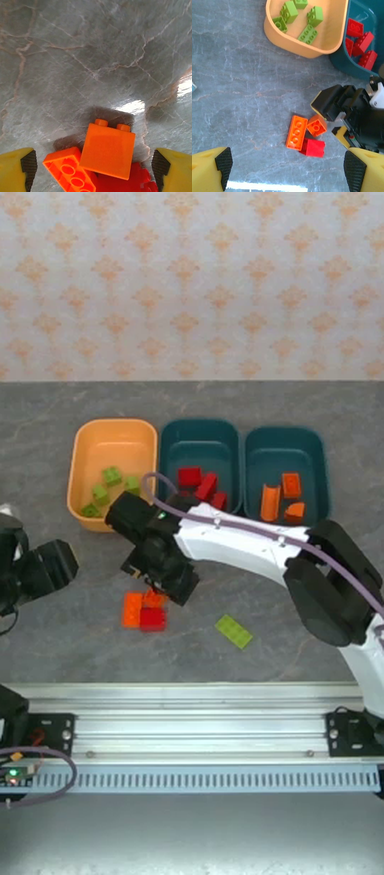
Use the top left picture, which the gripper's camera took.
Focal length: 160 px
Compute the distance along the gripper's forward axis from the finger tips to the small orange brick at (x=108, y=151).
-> 6 mm
